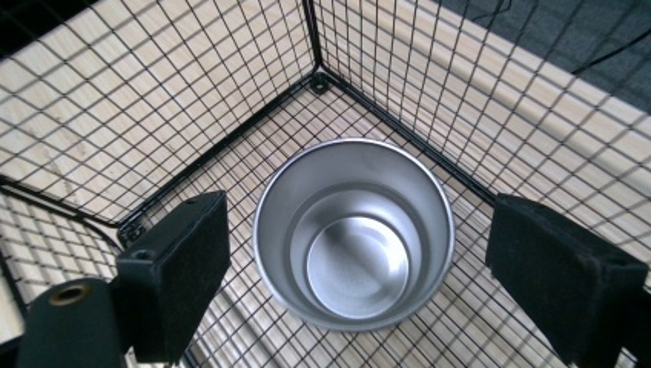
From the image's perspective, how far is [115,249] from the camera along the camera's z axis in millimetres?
236

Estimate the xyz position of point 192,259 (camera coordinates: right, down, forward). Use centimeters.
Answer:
(-2.7, 1.6, 6.8)

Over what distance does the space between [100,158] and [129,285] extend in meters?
0.270

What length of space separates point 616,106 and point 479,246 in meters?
0.146

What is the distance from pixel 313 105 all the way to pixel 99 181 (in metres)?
0.183

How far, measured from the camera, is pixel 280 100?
27.0 cm

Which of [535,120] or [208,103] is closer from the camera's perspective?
[535,120]

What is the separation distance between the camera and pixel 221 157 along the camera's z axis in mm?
255

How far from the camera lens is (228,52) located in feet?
1.003

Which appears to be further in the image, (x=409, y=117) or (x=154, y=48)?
(x=154, y=48)

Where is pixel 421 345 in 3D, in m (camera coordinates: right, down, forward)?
(0.055, 0.093, 0.190)

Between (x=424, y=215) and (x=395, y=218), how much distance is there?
16 mm

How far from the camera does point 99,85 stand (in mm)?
310

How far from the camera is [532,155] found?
8.90 inches

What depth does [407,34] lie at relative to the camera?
0.927 feet

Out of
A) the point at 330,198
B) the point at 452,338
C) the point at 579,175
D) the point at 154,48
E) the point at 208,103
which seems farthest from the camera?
the point at 154,48

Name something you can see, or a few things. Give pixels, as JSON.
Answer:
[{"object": "steel cup", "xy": [353, 232]}]

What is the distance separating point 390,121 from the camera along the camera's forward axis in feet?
0.809
